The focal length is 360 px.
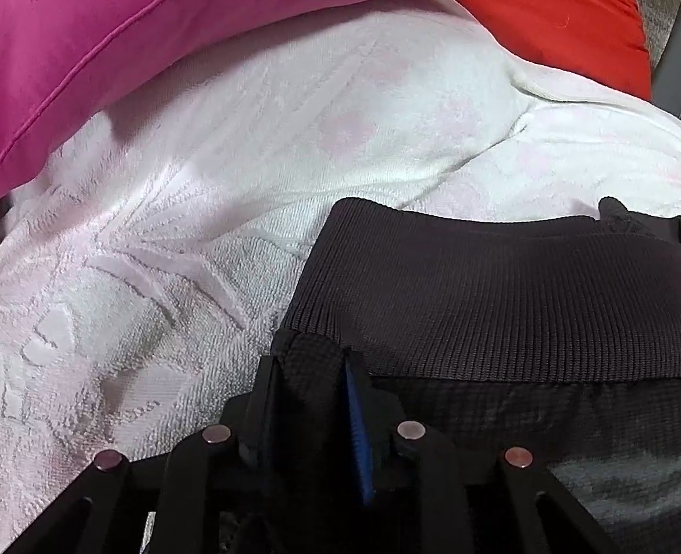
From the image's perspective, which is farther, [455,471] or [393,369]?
[393,369]

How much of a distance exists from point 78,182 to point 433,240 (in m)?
0.206

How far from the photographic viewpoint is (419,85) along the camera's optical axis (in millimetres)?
196

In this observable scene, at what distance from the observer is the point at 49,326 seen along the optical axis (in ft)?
0.417

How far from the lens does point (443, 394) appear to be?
114 millimetres

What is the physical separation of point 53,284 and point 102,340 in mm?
58

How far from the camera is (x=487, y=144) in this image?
0.699 feet

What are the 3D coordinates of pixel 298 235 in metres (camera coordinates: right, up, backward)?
(-0.019, 0.019, -0.166)

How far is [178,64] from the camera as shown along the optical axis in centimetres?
16.3

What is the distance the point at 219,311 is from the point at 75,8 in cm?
13.0

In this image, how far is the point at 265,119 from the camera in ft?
0.599

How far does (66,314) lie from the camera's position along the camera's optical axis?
0.431 feet

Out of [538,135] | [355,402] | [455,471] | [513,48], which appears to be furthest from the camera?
[513,48]

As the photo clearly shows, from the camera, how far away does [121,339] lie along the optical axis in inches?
4.88

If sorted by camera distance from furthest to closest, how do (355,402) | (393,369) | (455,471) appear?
(393,369), (355,402), (455,471)

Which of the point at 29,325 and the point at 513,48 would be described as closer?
the point at 29,325

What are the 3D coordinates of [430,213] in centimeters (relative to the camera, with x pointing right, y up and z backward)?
(4.7, 3.2, -18.0)

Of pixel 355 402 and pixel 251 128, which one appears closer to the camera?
pixel 355 402

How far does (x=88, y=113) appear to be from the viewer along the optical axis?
111mm

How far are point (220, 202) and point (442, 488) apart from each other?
0.171m

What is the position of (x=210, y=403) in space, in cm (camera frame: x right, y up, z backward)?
(-4.5, -4.5, -11.6)

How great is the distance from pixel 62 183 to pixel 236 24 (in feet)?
0.482

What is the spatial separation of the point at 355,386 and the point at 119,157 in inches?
7.28
